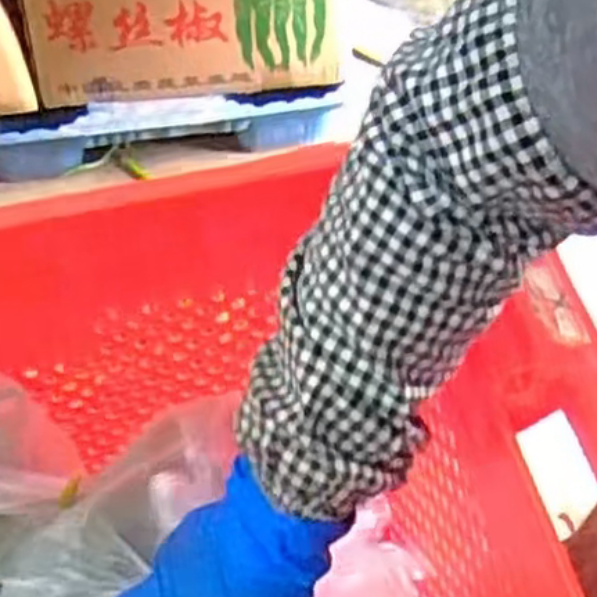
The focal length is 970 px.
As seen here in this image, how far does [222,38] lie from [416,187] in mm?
1240

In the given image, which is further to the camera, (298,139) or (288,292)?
(298,139)

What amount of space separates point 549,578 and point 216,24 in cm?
122.4

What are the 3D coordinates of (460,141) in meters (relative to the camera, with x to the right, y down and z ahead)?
(0.056, -0.056, 0.351)

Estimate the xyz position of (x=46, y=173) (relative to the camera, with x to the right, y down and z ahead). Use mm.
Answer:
(-453, -224, 1698)

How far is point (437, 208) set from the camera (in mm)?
380

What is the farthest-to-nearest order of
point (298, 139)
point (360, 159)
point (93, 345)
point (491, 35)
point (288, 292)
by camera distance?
1. point (298, 139)
2. point (93, 345)
3. point (288, 292)
4. point (360, 159)
5. point (491, 35)

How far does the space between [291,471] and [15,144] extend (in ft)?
4.25

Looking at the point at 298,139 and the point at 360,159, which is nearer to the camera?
the point at 360,159

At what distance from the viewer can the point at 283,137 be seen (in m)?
1.73

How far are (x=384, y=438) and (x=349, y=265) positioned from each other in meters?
0.08

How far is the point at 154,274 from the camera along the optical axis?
0.56 meters

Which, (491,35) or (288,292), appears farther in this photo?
(288,292)

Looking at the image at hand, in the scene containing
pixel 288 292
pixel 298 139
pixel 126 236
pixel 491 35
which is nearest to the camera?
pixel 491 35

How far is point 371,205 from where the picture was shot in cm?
39.7

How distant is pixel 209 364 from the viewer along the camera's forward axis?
2.093 ft

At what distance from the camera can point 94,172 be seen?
171.3cm

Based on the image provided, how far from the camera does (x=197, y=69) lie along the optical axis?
5.291 feet

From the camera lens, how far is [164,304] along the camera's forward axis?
1.923ft

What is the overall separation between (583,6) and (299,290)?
199 millimetres

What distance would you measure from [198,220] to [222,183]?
2.7 cm

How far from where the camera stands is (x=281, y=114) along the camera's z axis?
1.70 metres

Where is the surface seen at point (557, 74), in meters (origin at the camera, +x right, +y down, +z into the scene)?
(0.076, -0.067, 0.297)
